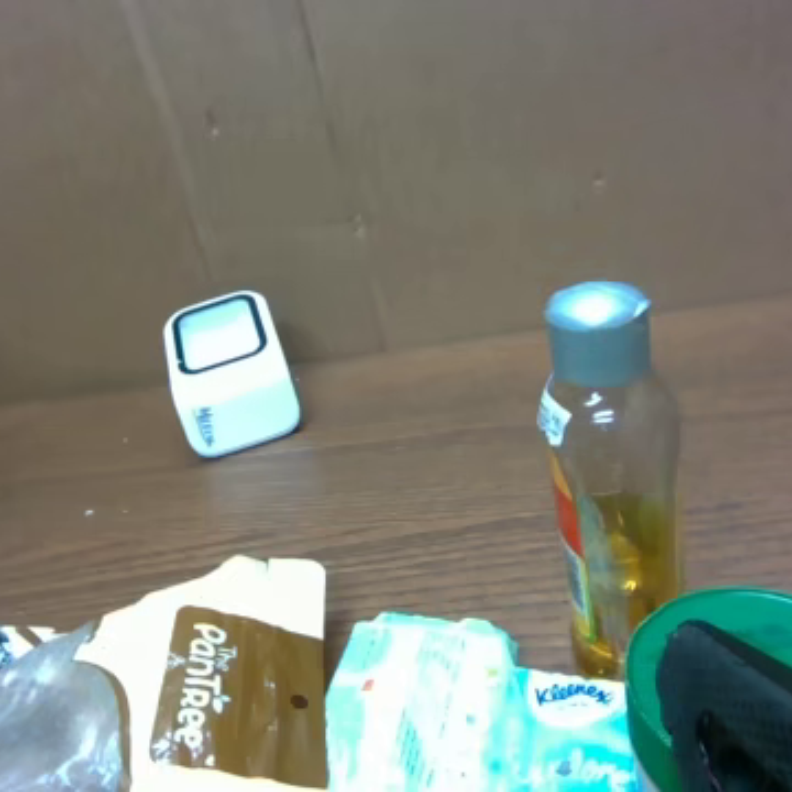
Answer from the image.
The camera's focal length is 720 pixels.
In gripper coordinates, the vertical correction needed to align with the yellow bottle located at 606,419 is 3 cm down.
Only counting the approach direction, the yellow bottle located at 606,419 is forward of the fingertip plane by 13 cm.
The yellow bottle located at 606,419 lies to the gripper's right.
